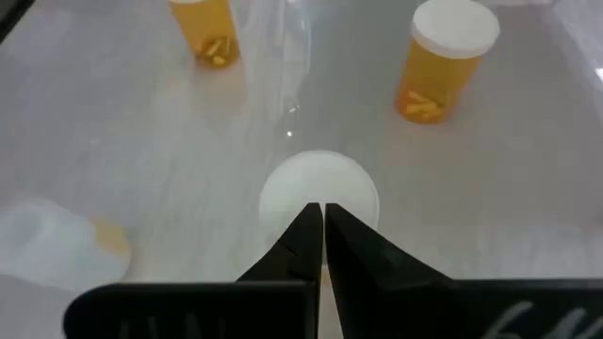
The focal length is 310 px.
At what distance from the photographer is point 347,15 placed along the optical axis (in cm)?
28.3

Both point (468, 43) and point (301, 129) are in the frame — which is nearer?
point (468, 43)

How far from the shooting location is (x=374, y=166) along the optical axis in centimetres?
20.2

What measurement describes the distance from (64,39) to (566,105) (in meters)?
0.43

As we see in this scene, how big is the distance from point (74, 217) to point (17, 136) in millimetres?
152

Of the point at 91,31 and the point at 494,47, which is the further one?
the point at 91,31

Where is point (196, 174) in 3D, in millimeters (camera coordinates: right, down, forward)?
(-69, 5, 206)

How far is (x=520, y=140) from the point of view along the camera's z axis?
0.20m

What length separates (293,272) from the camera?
0.200 feet

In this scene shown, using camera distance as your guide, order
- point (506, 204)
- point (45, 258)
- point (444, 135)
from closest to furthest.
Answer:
point (45, 258) < point (506, 204) < point (444, 135)

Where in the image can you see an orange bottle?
(318,196)

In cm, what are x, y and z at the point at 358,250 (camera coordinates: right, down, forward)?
(1.4, 1.9, 7.0)

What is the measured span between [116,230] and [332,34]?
0.23 meters

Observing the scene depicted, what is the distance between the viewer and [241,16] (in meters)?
0.29

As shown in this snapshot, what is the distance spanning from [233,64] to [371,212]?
0.20 meters

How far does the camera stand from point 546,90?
223 mm

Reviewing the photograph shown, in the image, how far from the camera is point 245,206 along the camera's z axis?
0.19m

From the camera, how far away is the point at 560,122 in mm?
208
